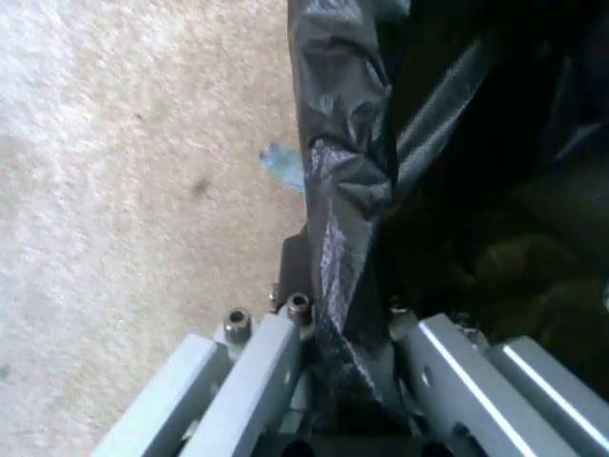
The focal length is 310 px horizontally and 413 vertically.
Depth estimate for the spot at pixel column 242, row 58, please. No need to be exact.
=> 35 cm
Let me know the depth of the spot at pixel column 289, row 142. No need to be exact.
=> 34 cm
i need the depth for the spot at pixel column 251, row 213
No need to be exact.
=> 32 cm
